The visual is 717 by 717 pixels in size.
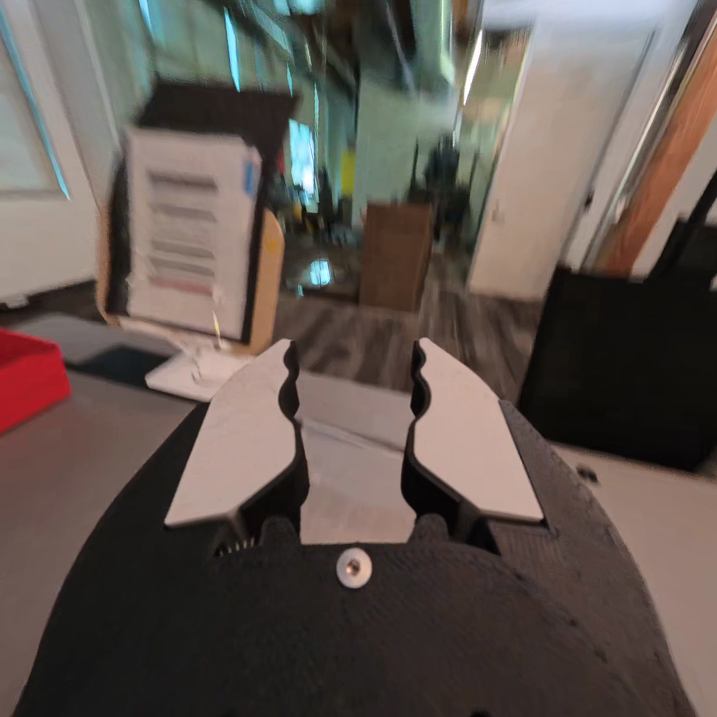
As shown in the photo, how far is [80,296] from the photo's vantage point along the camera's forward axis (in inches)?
105.98

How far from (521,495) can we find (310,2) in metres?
5.154

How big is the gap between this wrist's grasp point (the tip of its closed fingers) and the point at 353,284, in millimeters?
3140

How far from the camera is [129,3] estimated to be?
9.566 feet

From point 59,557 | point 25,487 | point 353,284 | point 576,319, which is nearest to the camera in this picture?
point 59,557

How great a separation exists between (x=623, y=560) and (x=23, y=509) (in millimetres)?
591

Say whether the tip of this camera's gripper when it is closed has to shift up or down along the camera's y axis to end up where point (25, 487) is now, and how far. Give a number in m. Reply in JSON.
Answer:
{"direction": "down", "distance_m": 0.179}

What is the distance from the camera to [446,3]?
339.4cm

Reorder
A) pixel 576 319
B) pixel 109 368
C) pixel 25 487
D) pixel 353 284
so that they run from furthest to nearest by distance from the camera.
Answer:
pixel 353 284
pixel 576 319
pixel 109 368
pixel 25 487

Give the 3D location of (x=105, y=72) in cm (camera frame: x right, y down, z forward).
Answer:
(-214.9, -243.1, 255.5)

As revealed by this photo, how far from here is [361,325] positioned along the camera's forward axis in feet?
8.844

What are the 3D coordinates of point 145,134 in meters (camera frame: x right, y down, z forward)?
(-0.330, -0.346, 0.466)

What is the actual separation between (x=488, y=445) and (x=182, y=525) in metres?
0.072

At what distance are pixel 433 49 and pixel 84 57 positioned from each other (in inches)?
176.02

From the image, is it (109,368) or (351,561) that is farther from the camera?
(109,368)

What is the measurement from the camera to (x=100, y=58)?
8.235ft

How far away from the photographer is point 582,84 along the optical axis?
281.3 centimetres

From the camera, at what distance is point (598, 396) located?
0.702 meters

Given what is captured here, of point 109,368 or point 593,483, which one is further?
point 109,368

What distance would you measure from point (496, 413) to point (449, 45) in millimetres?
6614

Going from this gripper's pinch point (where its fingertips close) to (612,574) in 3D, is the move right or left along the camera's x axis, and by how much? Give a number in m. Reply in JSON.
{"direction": "right", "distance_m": 0.046}

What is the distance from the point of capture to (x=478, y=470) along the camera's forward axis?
7.1cm

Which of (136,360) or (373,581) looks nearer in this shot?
(373,581)

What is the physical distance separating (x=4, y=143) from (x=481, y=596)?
387.8 cm

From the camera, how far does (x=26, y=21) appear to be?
220.9 centimetres

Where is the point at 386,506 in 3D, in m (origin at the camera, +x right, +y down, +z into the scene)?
(0.040, 0.213, 0.432)

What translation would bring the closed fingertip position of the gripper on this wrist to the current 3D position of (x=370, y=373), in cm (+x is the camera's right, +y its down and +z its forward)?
(8.3, 11.1, 188.5)
